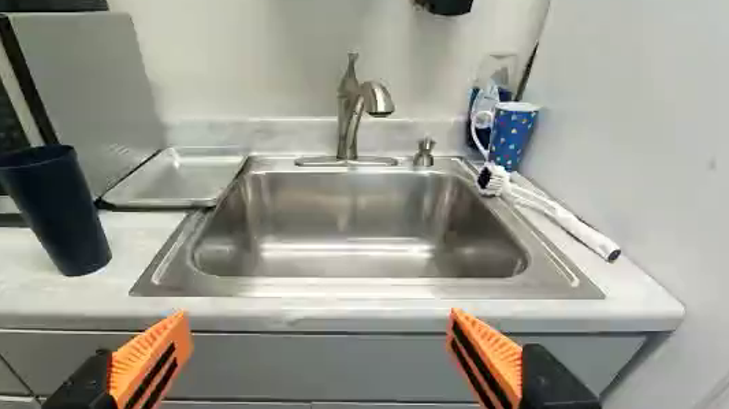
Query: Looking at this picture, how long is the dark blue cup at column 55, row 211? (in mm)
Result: About 181 mm.
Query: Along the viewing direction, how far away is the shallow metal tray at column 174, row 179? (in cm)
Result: About 74.6 cm from the camera.
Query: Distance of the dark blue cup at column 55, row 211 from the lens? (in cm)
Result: Its depth is about 41.0 cm.
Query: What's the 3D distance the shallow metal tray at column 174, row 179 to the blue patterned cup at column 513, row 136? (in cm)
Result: 76.8 cm
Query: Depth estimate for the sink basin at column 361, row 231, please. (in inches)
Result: 33.7 in from the camera.
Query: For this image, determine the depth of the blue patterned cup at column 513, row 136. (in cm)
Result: Approximately 71.5 cm.
